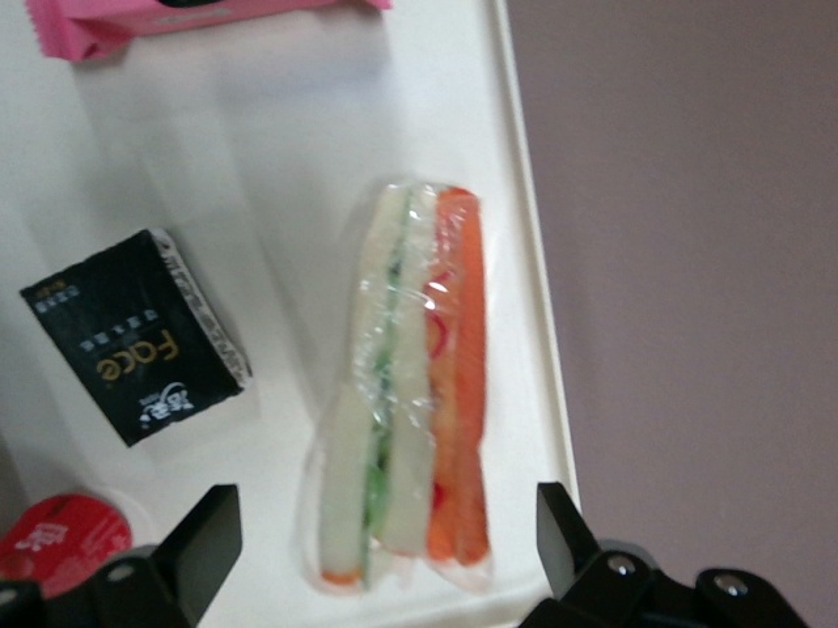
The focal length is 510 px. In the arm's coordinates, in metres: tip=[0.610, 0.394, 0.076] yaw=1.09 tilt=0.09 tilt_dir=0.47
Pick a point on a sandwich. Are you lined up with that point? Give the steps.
Sandwich: at (407, 393)
Where the gripper would land: (392, 456)
Offset right in the image ≈ 0.007 m
Offset up in the image ≈ 0.022 m
Image right, in the arm's axes = (cos(yaw), sin(yaw)) = (cos(1.09), sin(1.09)) = (0.462, 0.887)
Image up, in the arm's axes = (-sin(yaw), cos(yaw)) = (-0.887, 0.462)
Move = offset right · image right + offset up · image up = 0.007 · (0.462, 0.887) + 0.022 · (-0.887, 0.462) = (-0.016, 0.016) m
Target = tip + move = (0.610, 0.394) + (-0.016, 0.016) = (0.594, 0.410) m
Distance to move = √((-0.016)² + 0.016²) = 0.023 m
Lined up (within 0.02 m)? 0.023 ≥ 0.02, so no
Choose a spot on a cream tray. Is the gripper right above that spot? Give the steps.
Cream tray: at (301, 196)
Where the gripper would land: (392, 456)
Offset right in the image ≈ -0.034 m
Offset up in the image ≈ 0.092 m
Image right, in the arm's axes = (cos(yaw), sin(yaw)) = (cos(1.09), sin(1.09)) = (0.462, 0.887)
Image up, in the arm's axes = (-sin(yaw), cos(yaw)) = (-0.887, 0.462)
Move = offset right · image right + offset up · image up = -0.034 · (0.462, 0.887) + 0.092 · (-0.887, 0.462) = (-0.097, 0.012) m
Target = tip + move = (0.610, 0.394) + (-0.097, 0.012) = (0.513, 0.406) m
Distance to move = √((-0.097)² + 0.012²) = 0.098 m
Lined up (within 0.02 m)? 0.098 ≥ 0.02, so no
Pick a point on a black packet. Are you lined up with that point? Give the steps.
Black packet: at (136, 334)
Where the gripper would land: (392, 456)
Offset right in the image ≈ -0.096 m
Offset up in the image ≈ 0.040 m
Image right, in the arm's axes = (cos(yaw), sin(yaw)) = (cos(1.09), sin(1.09)) = (0.462, 0.887)
Image up, in the arm's axes = (-sin(yaw), cos(yaw)) = (-0.887, 0.462)
Move = offset right · image right + offset up · image up = -0.096 · (0.462, 0.887) + 0.040 · (-0.887, 0.462) = (-0.080, -0.067) m
Target = tip + move = (0.610, 0.394) + (-0.080, -0.067) = (0.530, 0.327) m
Distance to move = √((-0.080)² + (-0.067)²) = 0.104 m
Lined up (within 0.02 m)? 0.104 ≥ 0.02, so no
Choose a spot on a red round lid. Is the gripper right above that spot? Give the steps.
Red round lid: at (59, 537)
Where the gripper would land: (392, 456)
Offset right in the image ≈ -0.137 m
Offset up in the image ≈ -0.043 m
Image right, in the arm's axes = (cos(yaw), sin(yaw)) = (cos(1.09), sin(1.09)) = (0.462, 0.887)
Image up, in the arm's axes = (-sin(yaw), cos(yaw)) = (-0.887, 0.462)
Move = offset right · image right + offset up · image up = -0.137 · (0.462, 0.887) + (-0.043) · (-0.887, 0.462) = (-0.025, -0.141) m
Target = tip + move = (0.610, 0.394) + (-0.025, -0.141) = (0.585, 0.253) m
Distance to move = √((-0.025)² + (-0.141)²) = 0.143 m
Lined up (within 0.02 m)? 0.143 ≥ 0.02, so no
